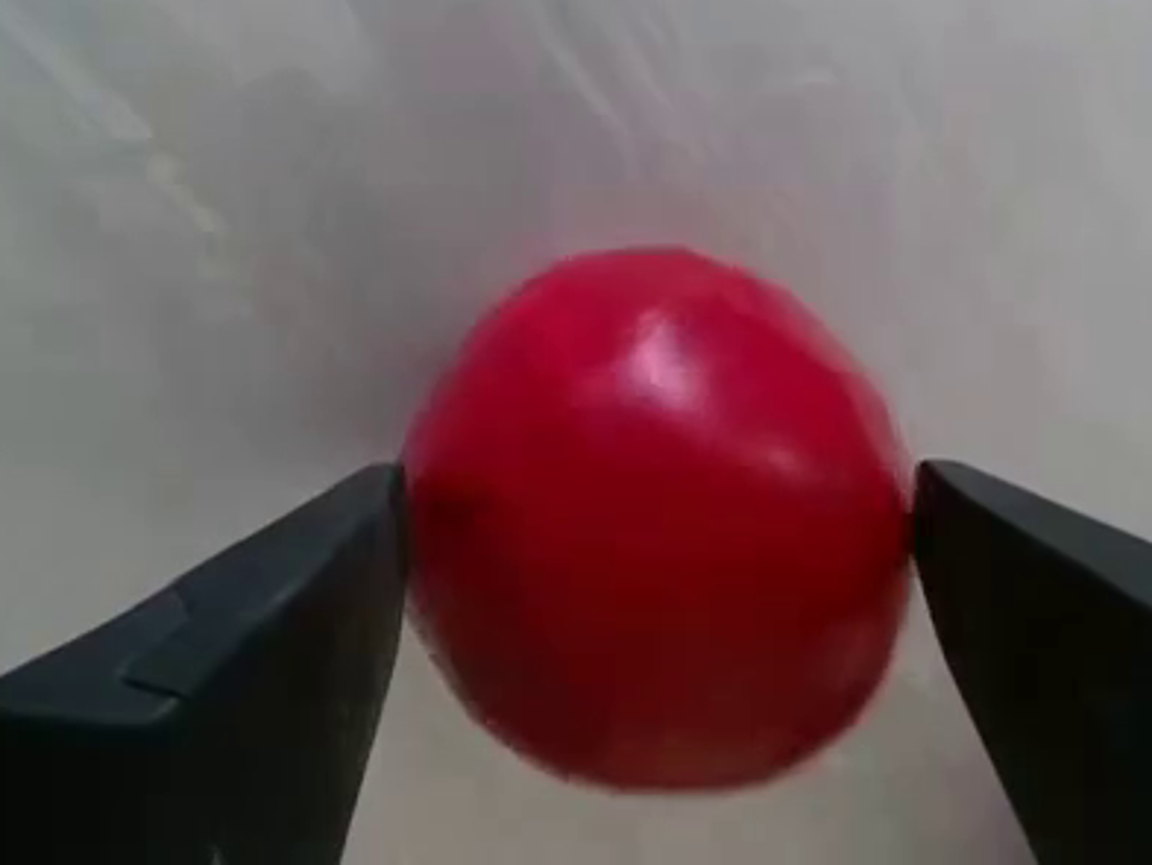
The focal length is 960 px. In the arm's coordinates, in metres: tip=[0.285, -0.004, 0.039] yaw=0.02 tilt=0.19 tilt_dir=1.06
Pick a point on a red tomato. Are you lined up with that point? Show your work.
Red tomato: at (658, 467)
Where the gripper would land: (675, 502)
Offset right in the picture ~ -0.003 m
Offset up in the picture ~ 0.006 m
Picture right, in the arm's axes = (cos(yaw), sin(yaw)) = (cos(0.02), sin(0.02)) = (1.000, 0.020)
Picture up, in the arm's axes = (-sin(yaw), cos(yaw)) = (-0.020, 1.000)
Move = offset right * picture right + offset up * picture up = -0.003 * (1.000, 0.020) + 0.006 * (-0.020, 1.000) = (-0.003, 0.006) m
Goal = tip + move = (0.285, -0.004) + (-0.003, 0.006) = (0.282, 0.002) m
Length of the move = sqrt((-0.003)**2 + 0.006**2) = 0.007 m
Lined up (within 0.02 m)? 0.007 < 0.02, so yes
